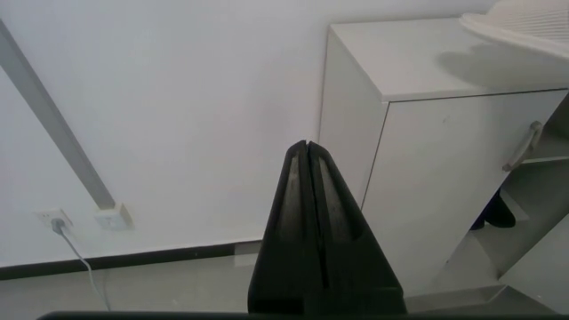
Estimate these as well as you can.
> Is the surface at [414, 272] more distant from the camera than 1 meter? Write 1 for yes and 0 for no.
0
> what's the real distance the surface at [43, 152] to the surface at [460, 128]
About 0.948 meters
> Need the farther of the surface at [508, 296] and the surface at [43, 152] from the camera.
The surface at [508, 296]
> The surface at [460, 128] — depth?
About 0.411 meters
